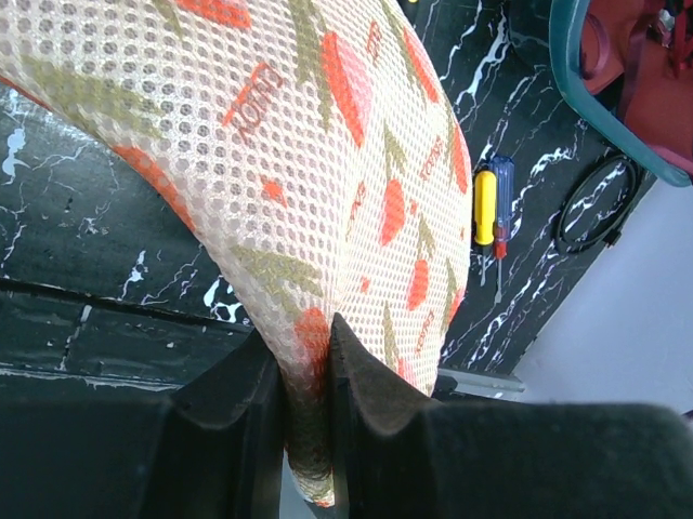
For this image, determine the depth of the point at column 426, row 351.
20.8 centimeters.
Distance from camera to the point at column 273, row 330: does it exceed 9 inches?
Nope.
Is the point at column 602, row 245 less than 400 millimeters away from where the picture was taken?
Nope.
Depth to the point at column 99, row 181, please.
28.7 centimeters.
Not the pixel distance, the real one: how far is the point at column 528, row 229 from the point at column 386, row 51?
46.4 centimeters.
